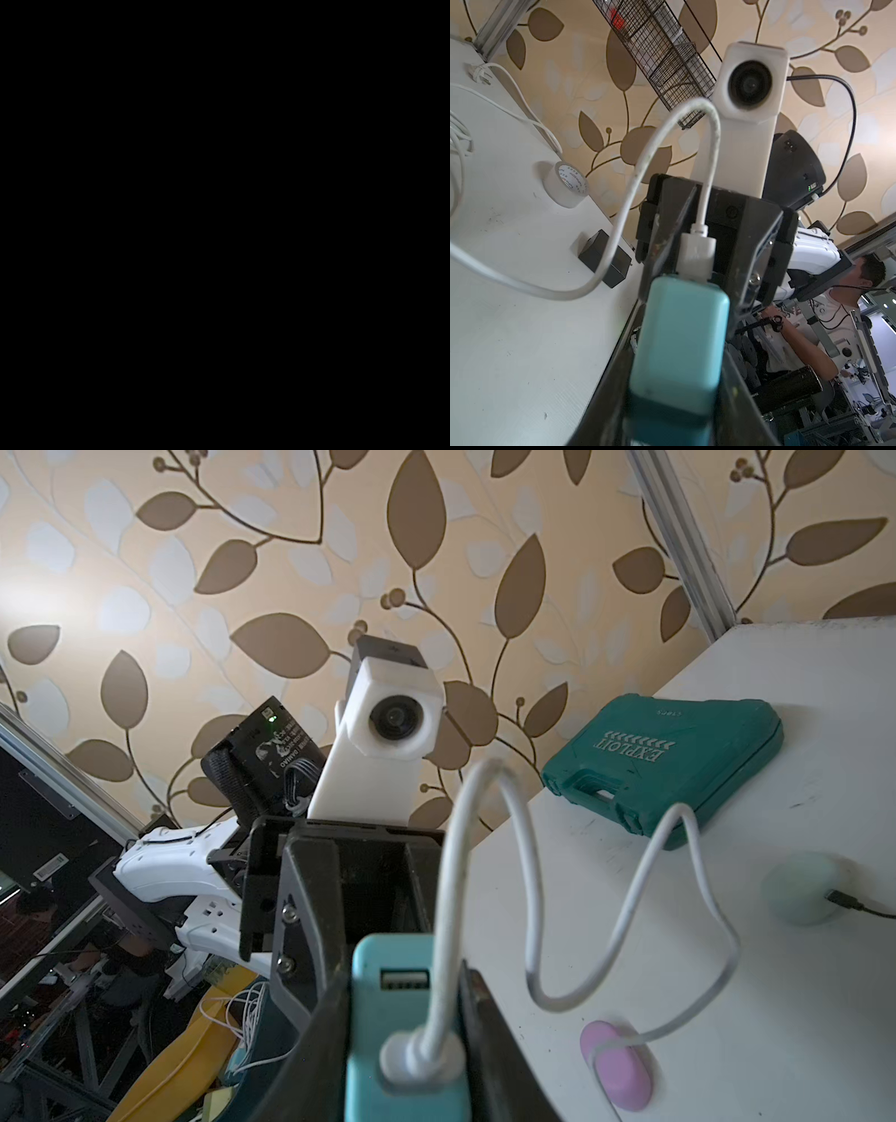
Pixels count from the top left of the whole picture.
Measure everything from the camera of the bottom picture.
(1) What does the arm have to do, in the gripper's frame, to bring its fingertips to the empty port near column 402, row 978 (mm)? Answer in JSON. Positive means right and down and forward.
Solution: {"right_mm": 0, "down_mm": -10, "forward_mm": -3}
